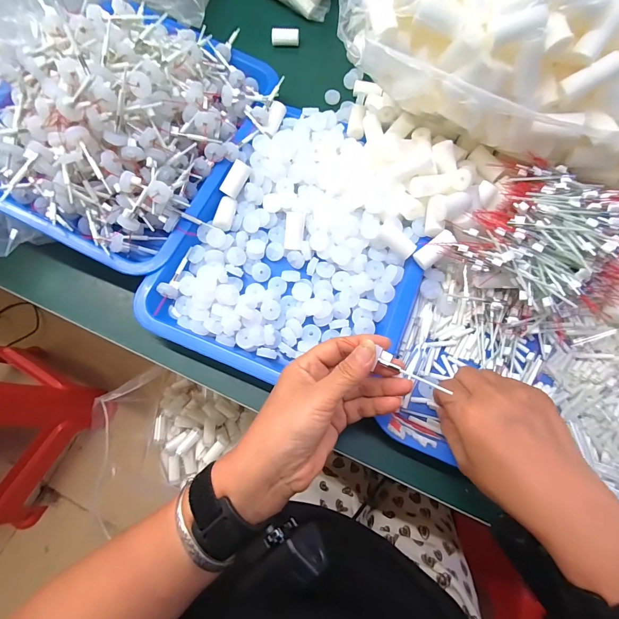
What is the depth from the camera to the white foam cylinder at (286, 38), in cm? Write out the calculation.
Opposite edges: (271, 37), (299, 37)
Physical span across the line of sight ≈ 4.3 cm
Span in pixels = 299 - 271 = 28 px
Focal length ≈ 340 px
Depth = focal length × physical span / span in pixels = 340 × 4.3 / 28 = 52.2 cm
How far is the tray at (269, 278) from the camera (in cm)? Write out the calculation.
Opposite edges: (331, 112), (153, 334)
Physical span across the line of sight ≈ 30.9 cm
Span in pixels = √((331 - 153)² + (334 - 112)²) = 285 px
Depth = focal length × physical span / span in pixels = 340 × 30.9 / 285 = 36.9 cm
